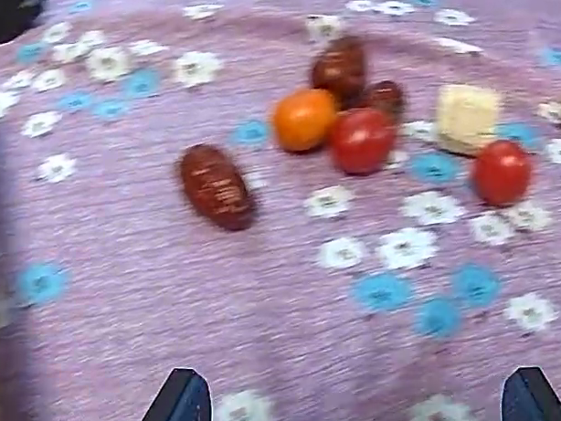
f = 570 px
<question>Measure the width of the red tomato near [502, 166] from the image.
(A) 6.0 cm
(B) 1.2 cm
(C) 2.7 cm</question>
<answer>C</answer>
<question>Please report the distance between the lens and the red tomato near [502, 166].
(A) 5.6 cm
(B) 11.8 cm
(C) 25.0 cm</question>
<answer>C</answer>
